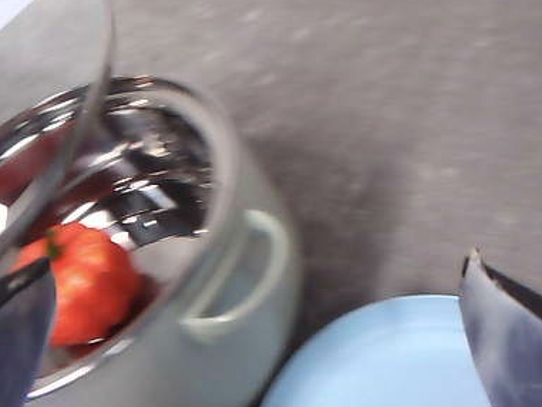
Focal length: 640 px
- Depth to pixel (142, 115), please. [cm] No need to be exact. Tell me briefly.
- The depth of pixel (142, 115) is 44 centimeters.
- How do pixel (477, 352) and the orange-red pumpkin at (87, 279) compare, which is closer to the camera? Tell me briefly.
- Of pixel (477, 352) and the orange-red pumpkin at (87, 279), the lower depth value goes to pixel (477, 352).
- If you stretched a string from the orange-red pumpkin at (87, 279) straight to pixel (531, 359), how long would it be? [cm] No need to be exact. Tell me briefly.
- Measured in 3D, the distance from the orange-red pumpkin at (87, 279) to pixel (531, 359) is 32 centimeters.
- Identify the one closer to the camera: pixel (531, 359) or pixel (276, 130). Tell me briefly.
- Of pixel (531, 359) and pixel (276, 130), nearest the camera position is pixel (531, 359).
